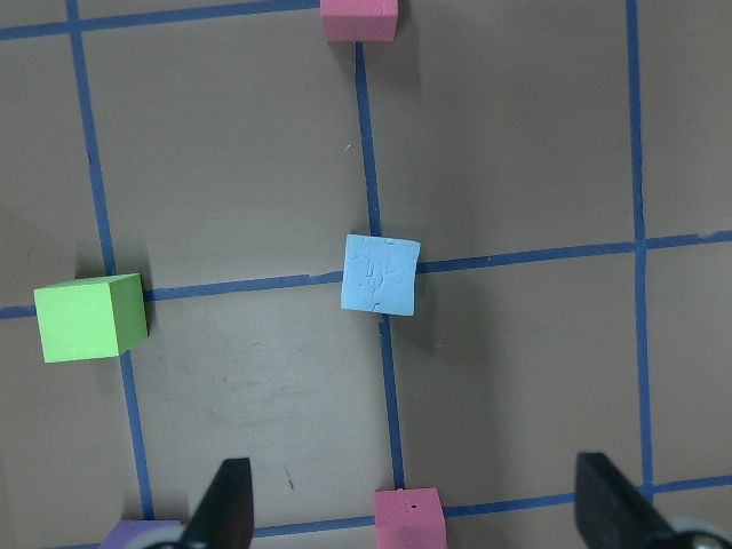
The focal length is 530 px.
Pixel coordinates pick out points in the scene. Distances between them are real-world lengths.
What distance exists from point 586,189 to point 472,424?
241 millimetres

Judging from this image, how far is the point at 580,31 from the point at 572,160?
0.11 m

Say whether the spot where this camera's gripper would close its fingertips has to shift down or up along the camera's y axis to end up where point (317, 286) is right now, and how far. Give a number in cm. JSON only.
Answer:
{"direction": "up", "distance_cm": 4.8}

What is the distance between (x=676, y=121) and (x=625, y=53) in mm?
77

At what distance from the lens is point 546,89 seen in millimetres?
468

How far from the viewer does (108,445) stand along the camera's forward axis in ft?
1.62

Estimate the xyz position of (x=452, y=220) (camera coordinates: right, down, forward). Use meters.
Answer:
(0.075, -0.051, 0.479)

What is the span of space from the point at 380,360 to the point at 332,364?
0.04 metres

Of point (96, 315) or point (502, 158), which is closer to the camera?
point (96, 315)

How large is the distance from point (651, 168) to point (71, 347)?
51.8 cm

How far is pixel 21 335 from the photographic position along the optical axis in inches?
18.92

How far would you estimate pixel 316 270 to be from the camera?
1.579 feet

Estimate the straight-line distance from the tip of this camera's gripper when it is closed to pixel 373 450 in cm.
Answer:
35.8

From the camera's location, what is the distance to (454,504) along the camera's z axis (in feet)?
1.67

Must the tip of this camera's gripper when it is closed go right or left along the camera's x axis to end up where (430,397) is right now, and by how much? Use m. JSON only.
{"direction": "right", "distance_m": 0.045}

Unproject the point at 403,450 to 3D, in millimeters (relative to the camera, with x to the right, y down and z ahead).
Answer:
(32, 164, 503)

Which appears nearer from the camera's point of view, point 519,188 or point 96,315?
point 96,315

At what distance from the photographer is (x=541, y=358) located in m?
0.50

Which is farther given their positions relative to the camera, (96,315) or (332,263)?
(332,263)

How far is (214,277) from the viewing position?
47.9 centimetres

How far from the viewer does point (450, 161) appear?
0.47 meters

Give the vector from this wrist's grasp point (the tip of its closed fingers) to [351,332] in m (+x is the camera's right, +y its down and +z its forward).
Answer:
(-0.028, -0.006, 0.328)

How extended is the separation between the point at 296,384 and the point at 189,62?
0.988 ft

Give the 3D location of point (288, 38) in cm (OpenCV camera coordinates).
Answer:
(-6.9, -20.6, 45.8)

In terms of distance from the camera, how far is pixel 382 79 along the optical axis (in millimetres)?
463
